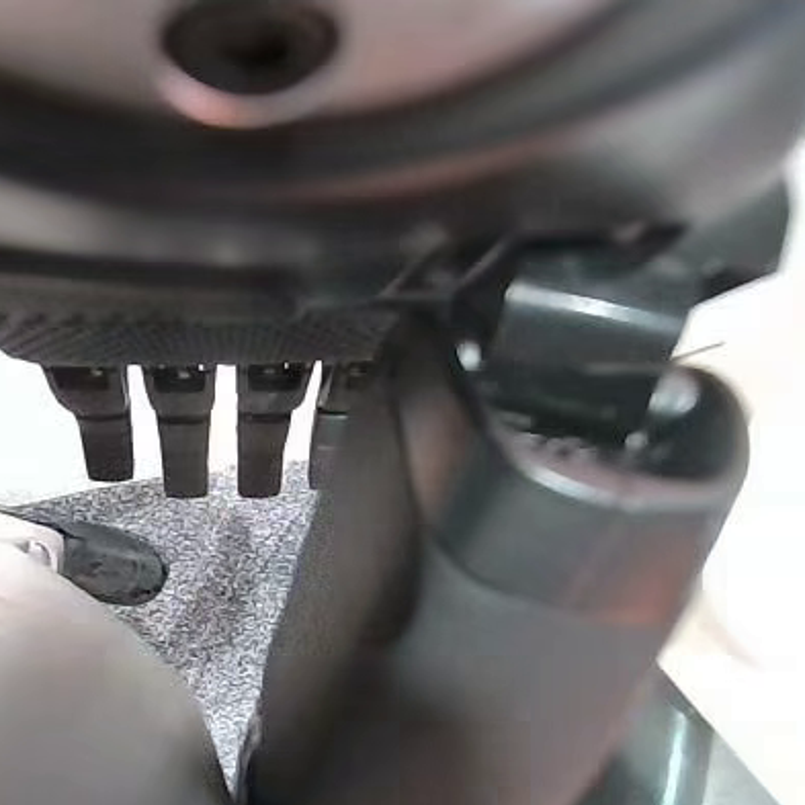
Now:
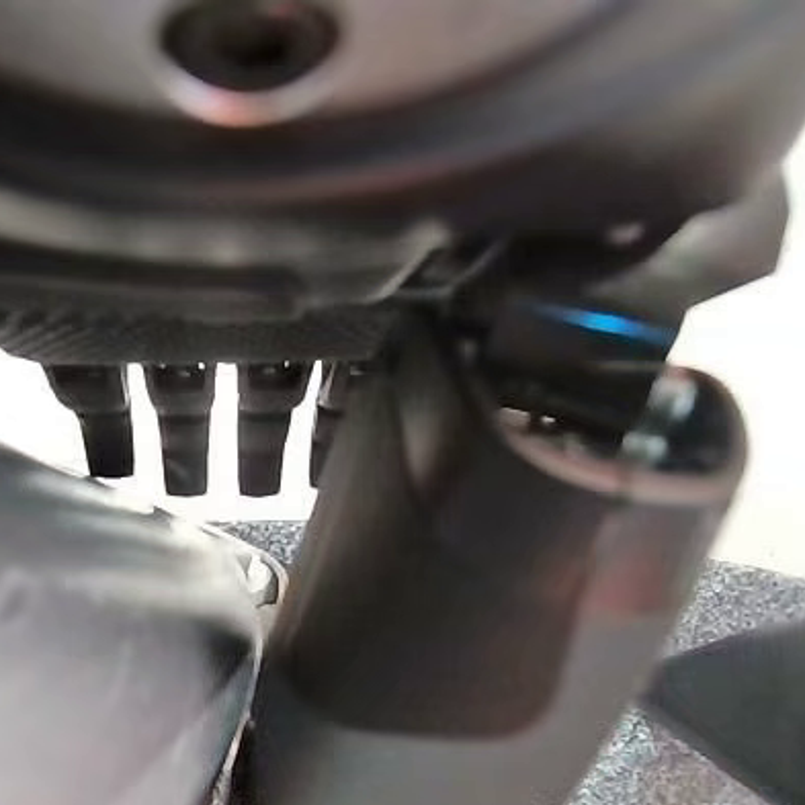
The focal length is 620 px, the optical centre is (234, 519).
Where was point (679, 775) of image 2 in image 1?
hidden
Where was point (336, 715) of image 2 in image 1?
on the gripper
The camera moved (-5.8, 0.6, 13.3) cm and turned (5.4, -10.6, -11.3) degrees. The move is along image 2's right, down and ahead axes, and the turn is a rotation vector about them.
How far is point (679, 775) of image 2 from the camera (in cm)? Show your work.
Match in image 1: hidden, so can't triangulate
Depth ≈ 50.2 cm
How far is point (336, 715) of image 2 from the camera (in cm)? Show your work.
Match in image 1: it moves with the camera, so can't triangulate
Depth ≈ 7.9 cm
